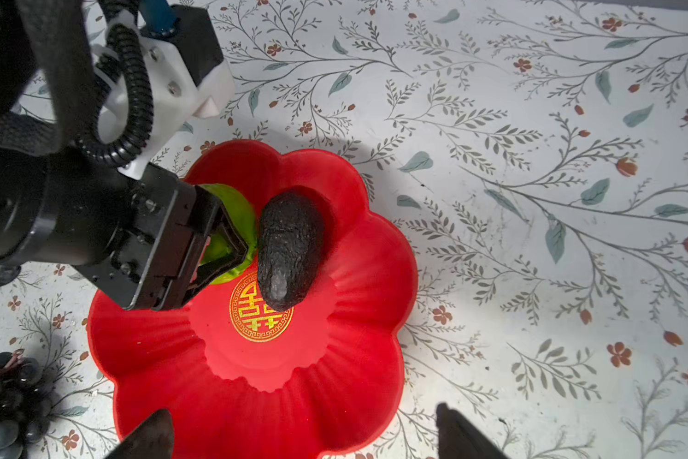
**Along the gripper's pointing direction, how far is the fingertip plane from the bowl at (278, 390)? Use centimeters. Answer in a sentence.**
The forward distance from the fingertips along the gripper's pointing direction to the bowl at (278, 390) is 12.0 centimeters.

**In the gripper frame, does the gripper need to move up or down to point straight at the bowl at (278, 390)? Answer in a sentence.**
In the gripper frame, pointing straight at the bowl at (278, 390) requires the gripper to move down.

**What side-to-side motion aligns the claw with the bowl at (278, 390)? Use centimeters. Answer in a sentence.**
The lateral offset of the bowl at (278, 390) from the gripper fingertips is 2.2 centimeters to the left.

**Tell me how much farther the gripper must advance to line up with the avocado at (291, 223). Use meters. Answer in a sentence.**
In the gripper's forward direction, the gap from the tips to the avocado at (291, 223) measures 0.161 meters.

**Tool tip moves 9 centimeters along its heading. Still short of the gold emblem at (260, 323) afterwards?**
Yes

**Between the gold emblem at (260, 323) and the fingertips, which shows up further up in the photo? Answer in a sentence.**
The gold emblem at (260, 323) is further up in the photo.

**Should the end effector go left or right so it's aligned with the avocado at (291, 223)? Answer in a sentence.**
The lateral correction needed for the avocado at (291, 223) is to the left.

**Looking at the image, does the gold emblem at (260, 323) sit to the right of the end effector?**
No

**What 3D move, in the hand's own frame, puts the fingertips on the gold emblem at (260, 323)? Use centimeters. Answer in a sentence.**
Using the gripper's own axes, the move from the fingertips to the gold emblem at (260, 323) is 4.0 centimeters to the left, 9.0 centimeters down and 15.8 centimeters forward.

